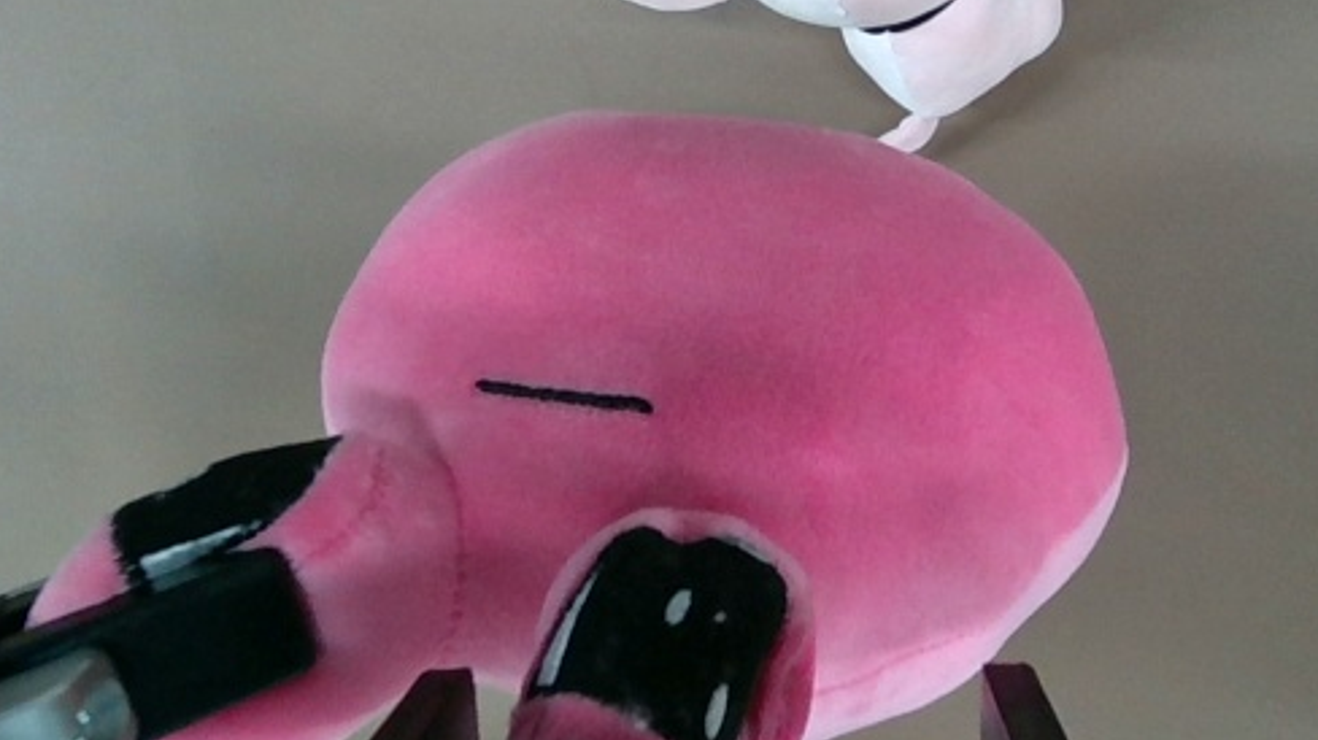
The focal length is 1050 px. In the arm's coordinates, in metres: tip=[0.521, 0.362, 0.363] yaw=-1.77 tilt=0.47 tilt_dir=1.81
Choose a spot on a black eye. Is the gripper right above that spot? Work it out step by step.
Black eye: at (730, 703)
Where the gripper would land: (729, 697)
Gap right in the picture ≈ 0.000 m
Gap up in the picture ≈ -0.001 m
Picture right, in the arm's axes = (cos(yaw), sin(yaw)) = (cos(-1.77), sin(-1.77)) = (-0.198, -0.980)
Picture up, in the arm's axes = (-sin(yaw), cos(yaw)) = (0.980, -0.198)
Move = gap right × picture right + gap up × picture up = 0.000 × (-0.198, -0.980) + (-0.001) × (0.980, -0.198) = (-0.001, 0.000) m
Target = tip + move = (0.521, 0.362) + (-0.001, 0.000) = (0.520, 0.362) m
Length of the move = √((-0.001)² + 0.000²) = 0.001 m
Lined up (within 0.02 m)? 0.001 < 0.02, so yes
